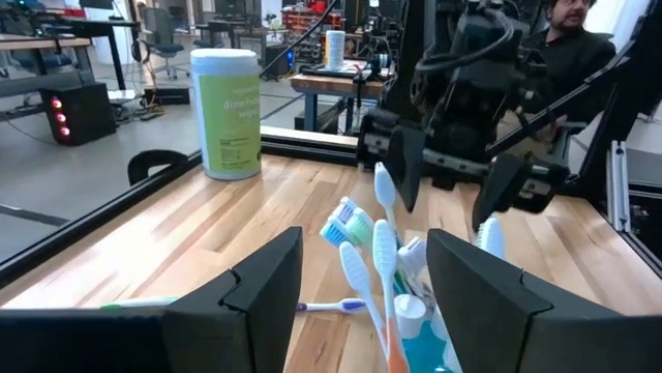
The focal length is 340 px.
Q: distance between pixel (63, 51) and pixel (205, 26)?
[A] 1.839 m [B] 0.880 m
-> A
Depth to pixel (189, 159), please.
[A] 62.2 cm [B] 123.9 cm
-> A
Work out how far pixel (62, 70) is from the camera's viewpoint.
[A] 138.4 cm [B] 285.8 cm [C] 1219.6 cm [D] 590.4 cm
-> B
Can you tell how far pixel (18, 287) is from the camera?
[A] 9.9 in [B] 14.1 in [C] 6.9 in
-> B
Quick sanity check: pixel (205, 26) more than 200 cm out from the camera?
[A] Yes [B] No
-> A
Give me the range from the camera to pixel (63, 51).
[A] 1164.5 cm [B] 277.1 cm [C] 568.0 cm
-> B
